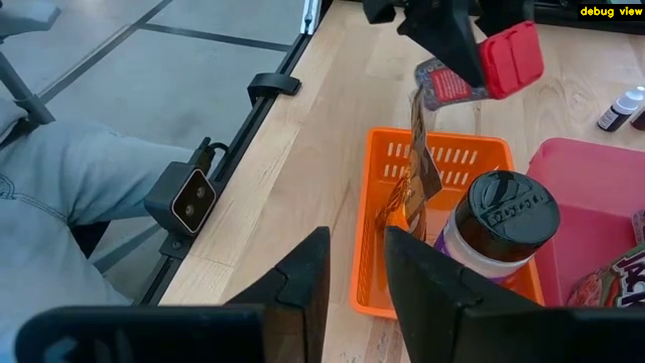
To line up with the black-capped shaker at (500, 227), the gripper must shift right.
